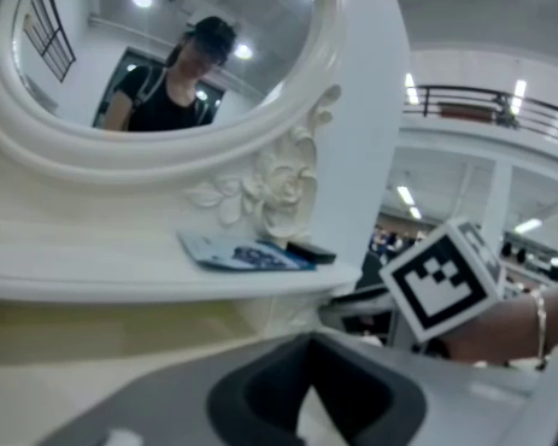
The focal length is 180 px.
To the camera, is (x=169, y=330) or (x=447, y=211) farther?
(x=447, y=211)

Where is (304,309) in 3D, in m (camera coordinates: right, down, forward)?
(0.029, 0.104, 0.203)

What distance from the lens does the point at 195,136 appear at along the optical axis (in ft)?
0.61

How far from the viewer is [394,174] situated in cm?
317.4

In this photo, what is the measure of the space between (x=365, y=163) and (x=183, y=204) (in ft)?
1.78

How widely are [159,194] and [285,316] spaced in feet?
0.64

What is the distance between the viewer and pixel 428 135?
1914 millimetres

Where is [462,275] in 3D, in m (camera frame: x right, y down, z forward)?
(0.120, 0.032, 0.081)

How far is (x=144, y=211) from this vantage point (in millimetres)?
183

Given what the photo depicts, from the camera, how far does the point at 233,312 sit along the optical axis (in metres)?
0.23

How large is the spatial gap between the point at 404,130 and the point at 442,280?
3044 millimetres

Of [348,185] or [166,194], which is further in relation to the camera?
[348,185]

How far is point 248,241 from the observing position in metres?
0.26

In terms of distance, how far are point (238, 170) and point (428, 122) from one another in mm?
2973

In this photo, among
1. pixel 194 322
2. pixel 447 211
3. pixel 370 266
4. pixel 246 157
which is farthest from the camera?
pixel 447 211

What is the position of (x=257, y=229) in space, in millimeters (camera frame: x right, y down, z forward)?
(-34, 10, 283)

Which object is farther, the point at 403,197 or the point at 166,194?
the point at 403,197

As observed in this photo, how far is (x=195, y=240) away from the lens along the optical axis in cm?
19.7

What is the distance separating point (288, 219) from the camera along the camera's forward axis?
0.32m

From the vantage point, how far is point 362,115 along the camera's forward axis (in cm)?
46.2

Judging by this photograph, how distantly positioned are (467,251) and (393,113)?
32.58 inches

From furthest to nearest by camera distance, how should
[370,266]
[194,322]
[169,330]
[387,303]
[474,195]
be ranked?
[474,195] > [370,266] > [194,322] > [169,330] > [387,303]

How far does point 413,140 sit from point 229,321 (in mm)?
3008
